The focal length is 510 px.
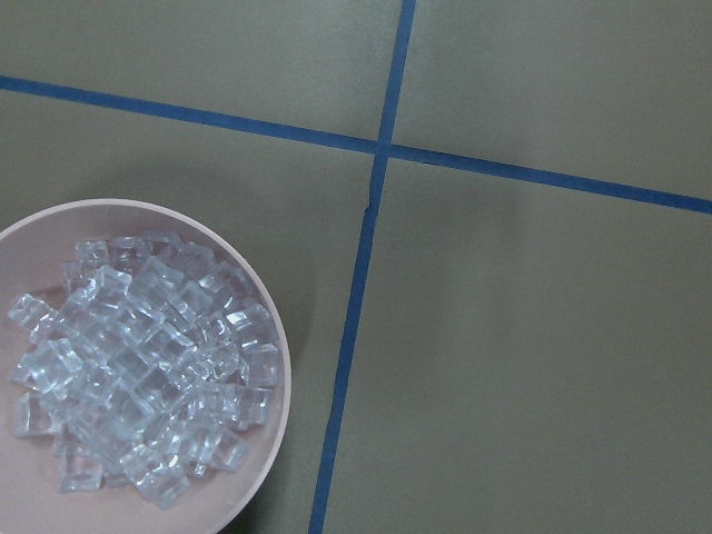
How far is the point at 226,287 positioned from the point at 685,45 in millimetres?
388

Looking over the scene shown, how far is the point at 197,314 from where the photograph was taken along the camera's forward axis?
1.063 ft

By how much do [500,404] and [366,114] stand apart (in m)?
0.239

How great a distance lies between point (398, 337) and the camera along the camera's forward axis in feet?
1.254

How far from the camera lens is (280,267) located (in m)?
0.381

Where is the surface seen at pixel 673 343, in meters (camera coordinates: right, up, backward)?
(0.238, -0.059, -0.387)

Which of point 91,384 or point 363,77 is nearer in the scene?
point 91,384

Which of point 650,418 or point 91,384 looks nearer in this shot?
point 91,384

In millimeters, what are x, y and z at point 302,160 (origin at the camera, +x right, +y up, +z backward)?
(-41, 78, -384)

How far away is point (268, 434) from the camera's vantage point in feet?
1.040

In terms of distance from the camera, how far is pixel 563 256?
0.387m

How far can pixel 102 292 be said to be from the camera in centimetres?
32.5

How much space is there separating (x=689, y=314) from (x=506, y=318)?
0.139 m

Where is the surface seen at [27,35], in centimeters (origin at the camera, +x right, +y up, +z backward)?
(-24.7, 17.2, -38.2)

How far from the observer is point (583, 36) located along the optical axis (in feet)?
1.284

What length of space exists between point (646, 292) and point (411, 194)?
7.58 inches

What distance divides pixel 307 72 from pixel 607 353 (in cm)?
30.8

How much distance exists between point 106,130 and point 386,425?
0.302 metres

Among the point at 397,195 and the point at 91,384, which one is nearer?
the point at 91,384

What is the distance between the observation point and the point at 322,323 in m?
0.381

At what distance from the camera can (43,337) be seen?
32.7 cm
